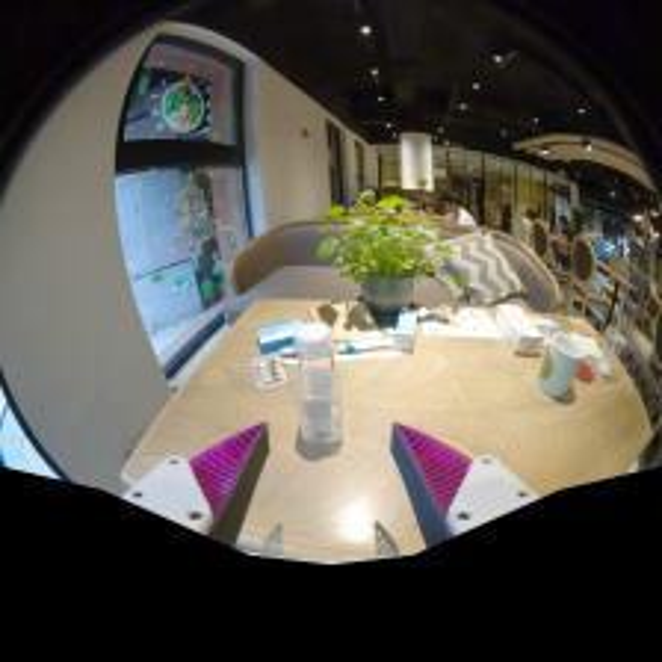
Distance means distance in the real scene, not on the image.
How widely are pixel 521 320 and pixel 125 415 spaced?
47.94 inches

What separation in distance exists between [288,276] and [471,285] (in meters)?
1.018

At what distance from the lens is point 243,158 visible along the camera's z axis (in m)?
1.464

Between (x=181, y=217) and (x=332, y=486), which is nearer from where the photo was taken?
(x=332, y=486)

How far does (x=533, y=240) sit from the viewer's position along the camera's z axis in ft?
7.494

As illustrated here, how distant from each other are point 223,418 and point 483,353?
1.680 ft

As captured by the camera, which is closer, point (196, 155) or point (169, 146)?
point (169, 146)

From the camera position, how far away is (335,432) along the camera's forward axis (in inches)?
12.50

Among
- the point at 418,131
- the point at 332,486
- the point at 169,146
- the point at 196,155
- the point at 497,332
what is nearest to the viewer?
the point at 332,486

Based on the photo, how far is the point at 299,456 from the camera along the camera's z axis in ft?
1.018

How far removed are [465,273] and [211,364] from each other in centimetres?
124.2

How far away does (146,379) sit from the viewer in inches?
29.96

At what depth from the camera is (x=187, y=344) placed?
1198 mm

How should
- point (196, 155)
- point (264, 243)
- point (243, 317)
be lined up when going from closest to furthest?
point (243, 317) → point (196, 155) → point (264, 243)

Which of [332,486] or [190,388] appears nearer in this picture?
[332,486]

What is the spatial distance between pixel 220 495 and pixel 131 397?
0.912 metres

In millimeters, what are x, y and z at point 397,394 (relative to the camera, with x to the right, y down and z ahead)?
(107, 104, 402)

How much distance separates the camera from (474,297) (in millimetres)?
1182

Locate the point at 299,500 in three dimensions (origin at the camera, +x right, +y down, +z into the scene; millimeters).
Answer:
(-37, 199, 252)

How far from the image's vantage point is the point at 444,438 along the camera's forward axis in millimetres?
314

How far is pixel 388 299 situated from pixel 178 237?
3.646 ft

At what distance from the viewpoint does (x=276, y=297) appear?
1204 millimetres

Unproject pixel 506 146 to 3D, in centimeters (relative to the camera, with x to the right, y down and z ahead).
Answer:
(409.0, -428.9, 363.6)
